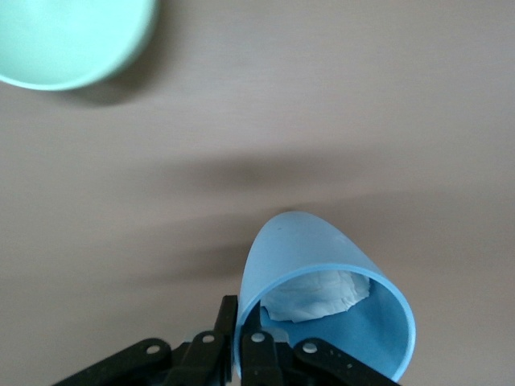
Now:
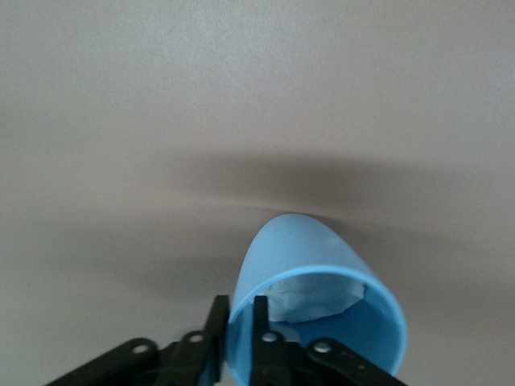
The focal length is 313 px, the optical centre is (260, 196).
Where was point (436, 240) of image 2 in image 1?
out of view
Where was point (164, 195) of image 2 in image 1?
[442, 292]
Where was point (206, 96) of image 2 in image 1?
[470, 216]
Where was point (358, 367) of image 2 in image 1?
on the gripper
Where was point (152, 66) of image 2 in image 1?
[431, 207]
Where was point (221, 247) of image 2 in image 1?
[486, 317]
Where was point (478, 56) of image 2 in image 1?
out of view
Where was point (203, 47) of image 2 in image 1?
[466, 185]
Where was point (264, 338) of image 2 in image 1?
on the gripper
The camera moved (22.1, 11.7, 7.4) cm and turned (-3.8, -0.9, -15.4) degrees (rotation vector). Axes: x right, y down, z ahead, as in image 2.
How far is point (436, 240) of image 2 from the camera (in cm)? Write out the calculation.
Same point in image 1: out of view, so can't triangulate
Depth by eye ≈ 22.9 cm
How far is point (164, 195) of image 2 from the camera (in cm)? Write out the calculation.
Same point in image 1: (442, 292)
Lens distortion: small
With the camera's turn undone = (442, 292) rotated by (3.8, 0.9, 15.4) degrees = (415, 315)
Shift in x = 415 − 164 = 251 px
Pixels from centre = 415 − 260 = 155 px
Depth = (focal length × move right − pixels from centre × move ahead) / shift = (313 × 22.1 − 155 × 7.4) / 251 = (6917.3 − 1147) / 251 = 5770.3 / 251 = 23.0 cm
